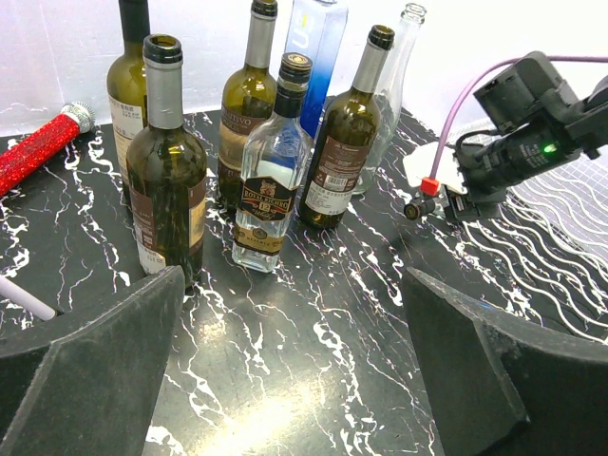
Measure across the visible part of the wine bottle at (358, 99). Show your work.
Real size: about 28.6 cm
Edges: (316, 226), (383, 26)
Apparent size = sqrt((383 - 316)^2 + (226 - 26)^2) = 211 px
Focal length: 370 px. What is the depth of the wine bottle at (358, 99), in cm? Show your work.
Depth = focal length * real size / apparent size = 370 * 28.6 / 211 = 50.2 cm
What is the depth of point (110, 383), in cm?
9.2
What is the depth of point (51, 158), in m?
0.57
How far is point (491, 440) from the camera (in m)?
0.08
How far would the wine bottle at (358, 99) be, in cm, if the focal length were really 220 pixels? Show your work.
Depth = focal length * real size / apparent size = 220 * 28.6 / 211 = 29.8 cm
